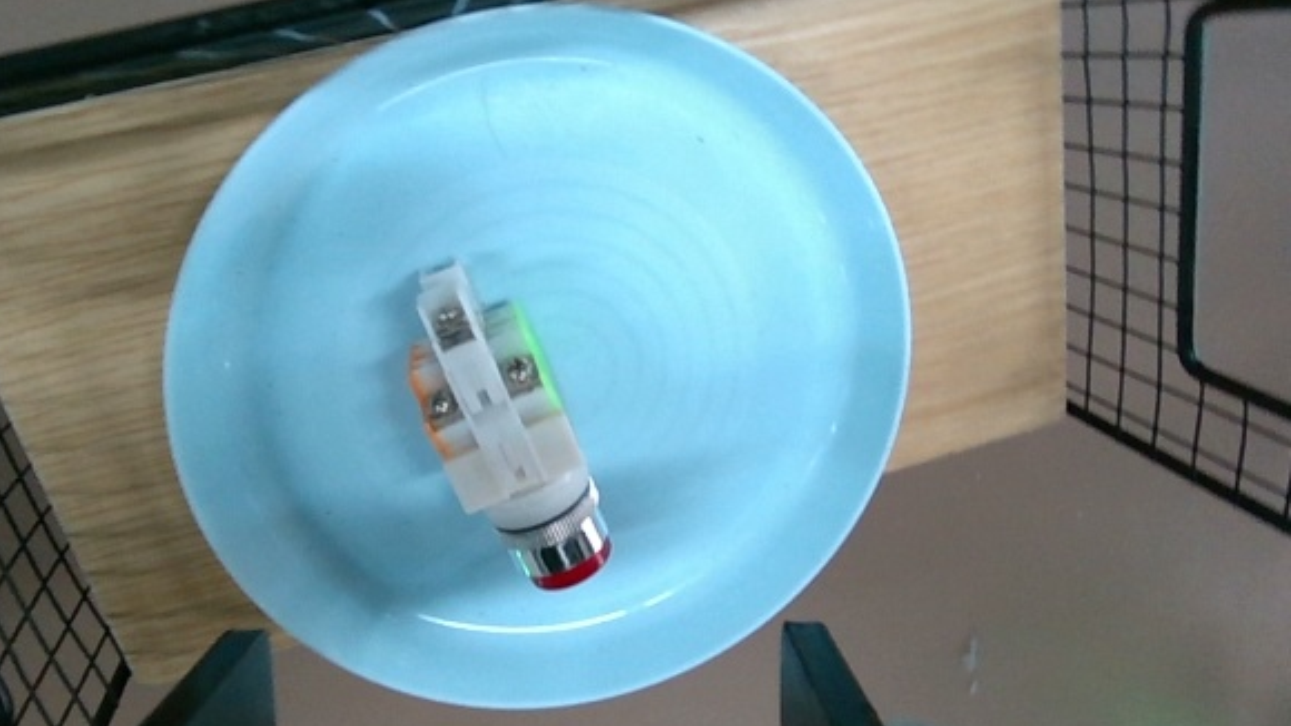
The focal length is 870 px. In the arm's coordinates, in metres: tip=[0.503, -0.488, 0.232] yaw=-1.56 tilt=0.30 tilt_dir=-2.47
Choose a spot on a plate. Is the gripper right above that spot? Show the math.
Plate: at (702, 288)
Going straight down, the gripper lands at: (507, 525)
Error right in the picture ~ 0.058 m
Error up in the picture ~ 0.044 m
Picture right, in the arm's axes = (cos(yaw), sin(yaw)) = (cos(-1.56), sin(-1.56)) = (0.011, -1.000)
Picture up, in the arm's axes = (-sin(yaw), cos(yaw)) = (1.000, 0.011)
Move = error right * picture right + error up * picture up = 0.058 * (0.011, -1.000) + 0.044 * (1.000, 0.011) = (0.045, -0.058) m
New position = tip + move = (0.503, -0.488) + (0.045, -0.058) = (0.548, -0.546) m
Distance to move = sqrt(0.045**2 + (-0.058)**2) = 0.073 m
Lined up (within 0.02 m)? 0.073 >= 0.02, so no
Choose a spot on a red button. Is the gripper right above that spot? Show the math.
Red button: at (506, 428)
Going straight down, the gripper lands at: (507, 525)
Error right in the picture ~ 0.000 m
Error up in the picture ~ 0.027 m
Picture right, in the arm's axes = (cos(yaw), sin(yaw)) = (cos(-1.56), sin(-1.56)) = (0.011, -1.000)
Picture up, in the arm's axes = (-sin(yaw), cos(yaw)) = (1.000, 0.011)
Move = error right * picture right + error up * picture up = 0.000 * (0.011, -1.000) + 0.027 * (1.000, 0.011) = (0.027, 0.000) m
New position = tip + move = (0.503, -0.488) + (0.027, 0.000) = (0.530, -0.488) m
Distance to move = sqrt(0.027**2 + 0.000**2) = 0.027 m
Lined up (within 0.02 m)? 0.027 >= 0.02, so no
